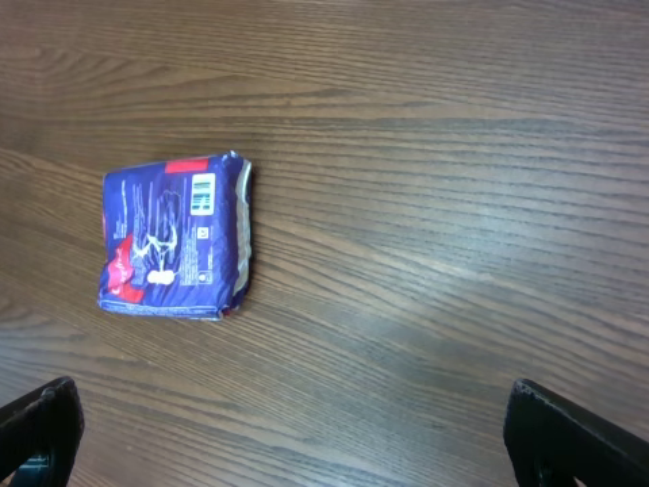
Checking: how far is point (x=49, y=37) from my camera right now? No need to be exact. -> 19in
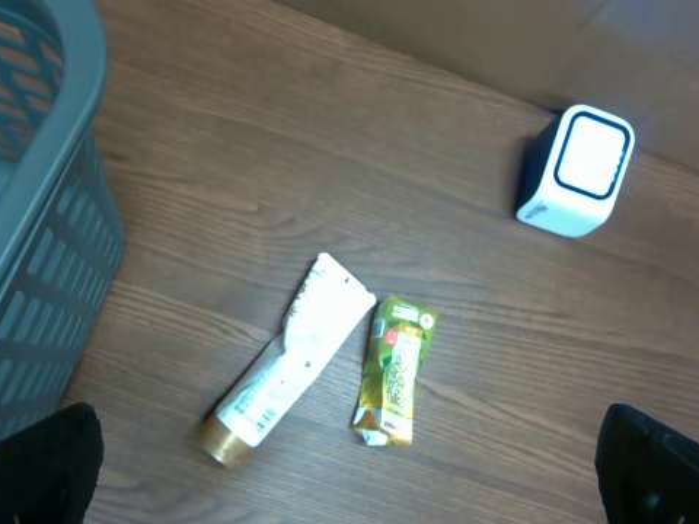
Checking: how far is point (x=609, y=446) from my camera right now? No need to be exact. -> 3in
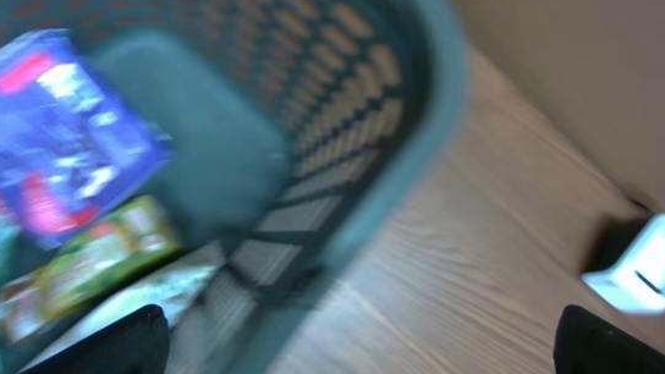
Checking: how far is point (x=216, y=61) from my camera right now? No need to be exact. -> 15in
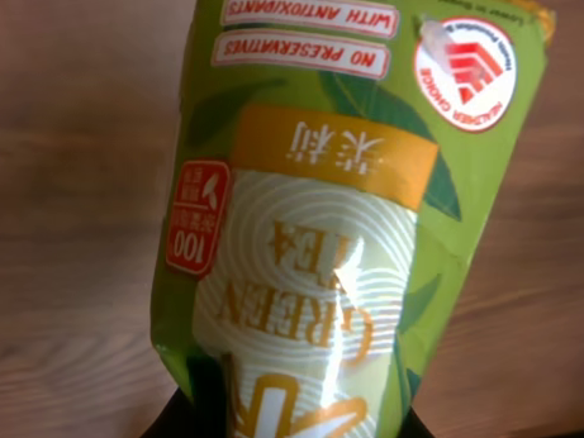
Checking: how far is point (x=565, y=60) from my camera right now? No need to be exact. -> 14in
